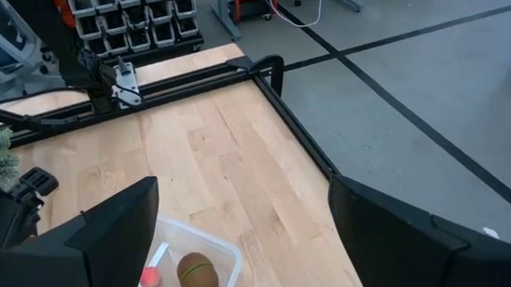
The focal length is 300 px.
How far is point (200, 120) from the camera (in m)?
0.68
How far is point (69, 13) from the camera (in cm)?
221.5
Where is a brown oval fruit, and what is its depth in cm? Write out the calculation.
Pixel: (197, 274)
Endpoints: (181, 285), (213, 269)
Size in pixels = √((213 - 181)² + (285 - 269)²) = 36 px
Actual size ≈ 4.9 cm
Distance = focal length × actual size / size in pixels = 300 × 4.9 / 36 = 40.8 cm
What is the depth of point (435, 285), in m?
0.06
